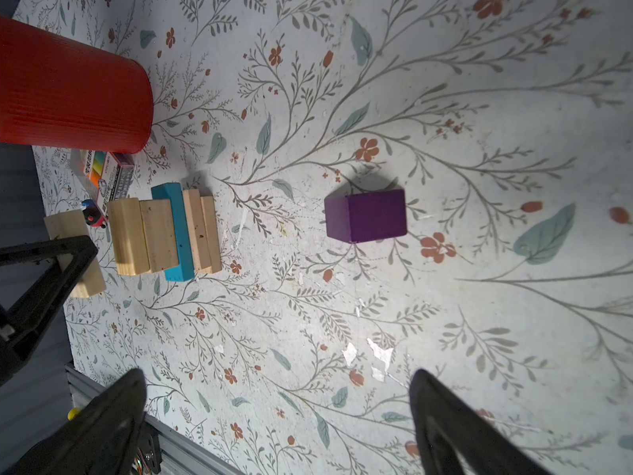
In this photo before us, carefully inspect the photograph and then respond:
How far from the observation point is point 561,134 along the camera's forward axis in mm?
151

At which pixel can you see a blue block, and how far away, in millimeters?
(180, 233), 239 millimeters

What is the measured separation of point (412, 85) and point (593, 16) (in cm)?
7.5

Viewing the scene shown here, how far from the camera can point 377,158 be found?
0.623 ft

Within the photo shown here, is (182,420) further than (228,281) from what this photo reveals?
Yes

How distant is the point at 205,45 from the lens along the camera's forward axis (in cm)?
23.9

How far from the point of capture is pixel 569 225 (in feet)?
0.511

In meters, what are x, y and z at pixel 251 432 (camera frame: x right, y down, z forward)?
(-0.075, 0.203, 0.293)

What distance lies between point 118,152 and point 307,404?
346 millimetres

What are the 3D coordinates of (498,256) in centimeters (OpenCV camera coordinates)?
(10.2, 1.0, 17.1)

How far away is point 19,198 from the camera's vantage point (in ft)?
1.688

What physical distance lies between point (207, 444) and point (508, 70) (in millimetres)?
453

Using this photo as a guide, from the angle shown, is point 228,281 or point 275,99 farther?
point 228,281

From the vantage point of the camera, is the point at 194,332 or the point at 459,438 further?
the point at 194,332

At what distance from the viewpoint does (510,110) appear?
157 mm

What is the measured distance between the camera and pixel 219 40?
0.760ft

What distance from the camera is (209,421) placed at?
32.7 cm

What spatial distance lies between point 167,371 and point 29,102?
0.334m
